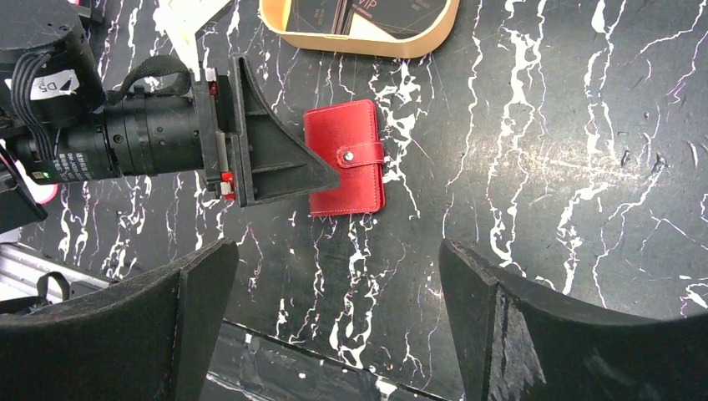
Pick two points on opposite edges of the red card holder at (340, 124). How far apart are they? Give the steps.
Actual size ≈ 10.3 cm
Edges: (341, 105), (349, 213)
Size in pixels = √((349 - 341)² + (213 - 105)²) = 108 px
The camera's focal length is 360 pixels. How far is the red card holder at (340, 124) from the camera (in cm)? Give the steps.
Distance = focal length × actual size / size in pixels = 360 × 10.3 / 108 = 34.3 cm
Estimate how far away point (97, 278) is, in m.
0.503
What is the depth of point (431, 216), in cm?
33.1
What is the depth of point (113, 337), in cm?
7.2
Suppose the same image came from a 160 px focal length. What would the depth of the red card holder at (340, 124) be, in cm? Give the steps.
Distance = focal length × actual size / size in pixels = 160 × 10.3 / 108 = 15.3 cm
